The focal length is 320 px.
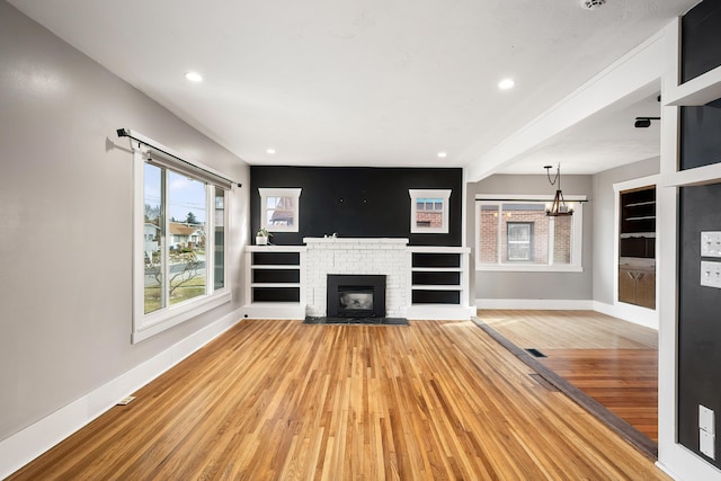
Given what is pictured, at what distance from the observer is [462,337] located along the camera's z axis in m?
4.59

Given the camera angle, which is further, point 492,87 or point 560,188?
point 560,188

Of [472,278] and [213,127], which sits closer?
[213,127]

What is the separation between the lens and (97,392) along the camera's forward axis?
245cm

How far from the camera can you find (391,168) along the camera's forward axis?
6012 millimetres

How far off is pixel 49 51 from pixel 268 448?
9.59 ft

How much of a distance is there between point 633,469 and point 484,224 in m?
5.17

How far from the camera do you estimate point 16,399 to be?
186 centimetres

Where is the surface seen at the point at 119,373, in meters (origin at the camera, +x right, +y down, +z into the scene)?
(-2.01, 1.11, 2.69)

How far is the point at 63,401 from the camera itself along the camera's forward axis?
7.12 ft

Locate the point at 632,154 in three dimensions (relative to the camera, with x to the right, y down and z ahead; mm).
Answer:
(4273, -1345, 5055)

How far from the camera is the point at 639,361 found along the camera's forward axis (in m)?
3.70

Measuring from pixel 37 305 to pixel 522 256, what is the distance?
723 centimetres

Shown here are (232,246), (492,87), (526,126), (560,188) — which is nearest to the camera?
(492,87)

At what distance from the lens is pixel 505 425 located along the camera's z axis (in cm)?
236

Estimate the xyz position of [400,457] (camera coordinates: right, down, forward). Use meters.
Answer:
(0.25, 1.33, 1.98)

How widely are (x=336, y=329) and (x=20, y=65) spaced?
425cm

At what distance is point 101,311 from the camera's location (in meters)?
2.51

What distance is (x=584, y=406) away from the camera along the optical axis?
8.64 feet

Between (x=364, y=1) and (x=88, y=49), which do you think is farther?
(x=88, y=49)

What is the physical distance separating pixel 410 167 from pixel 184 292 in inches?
166

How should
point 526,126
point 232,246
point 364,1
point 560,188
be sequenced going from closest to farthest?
point 364,1, point 526,126, point 232,246, point 560,188

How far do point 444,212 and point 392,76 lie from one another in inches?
149
